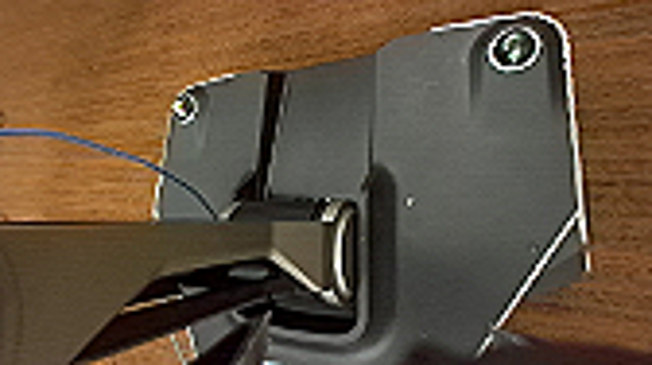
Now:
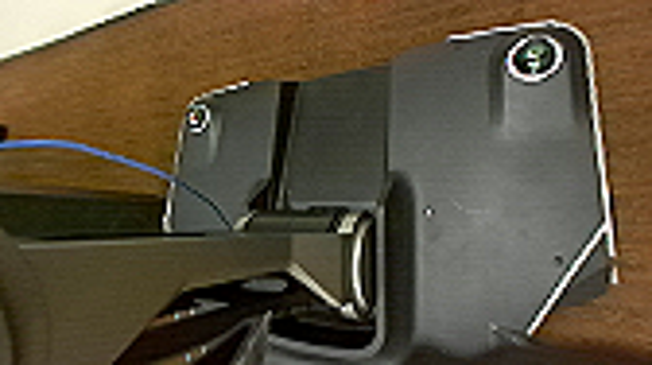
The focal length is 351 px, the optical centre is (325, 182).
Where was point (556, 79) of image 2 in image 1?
[534, 71]
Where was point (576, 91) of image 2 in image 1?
[553, 82]
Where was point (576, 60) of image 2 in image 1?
[553, 51]
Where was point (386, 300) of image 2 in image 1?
[367, 288]
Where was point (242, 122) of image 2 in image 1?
[230, 113]
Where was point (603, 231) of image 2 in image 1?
[576, 217]
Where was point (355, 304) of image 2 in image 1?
[335, 289]
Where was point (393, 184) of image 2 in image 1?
[377, 175]
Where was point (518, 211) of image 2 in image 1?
[495, 201]
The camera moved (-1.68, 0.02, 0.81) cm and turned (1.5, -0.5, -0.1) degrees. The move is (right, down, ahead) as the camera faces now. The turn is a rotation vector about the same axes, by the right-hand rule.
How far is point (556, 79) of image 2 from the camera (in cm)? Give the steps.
In image 1: (534, 71)
Lens distortion: small
With the camera's turn undone = (534, 71) rotated by (-1.5, 0.5, 0.1) degrees = (537, 81)
Shift in x = 537 - 556 = -19 px
Pixels from centre = 537 - 325 = 212 px
Depth = (focal length * move right - pixels from centre * move ahead) / shift = (351 * (-1.68) - 212 * 0.81) / (-19) = (-589.68 - 171.72) / (-19) = -761.4 / (-19) = 40.1 cm
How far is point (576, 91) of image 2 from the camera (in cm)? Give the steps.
In image 1: (553, 82)
Lens distortion: small
With the camera's turn undone = (553, 82) rotated by (-1.5, 0.5, 0.1) degrees = (556, 92)
Shift in x = 556 - 576 = -20 px
Pixels from centre = 556 - 325 = 231 px
Depth = (focal length * move right - pixels from centre * move ahead) / shift = (351 * (-1.68) - 231 * 0.81) / (-20) = (-589.68 - 187.11) / (-20) = -776.79 / (-20) = 38.8 cm
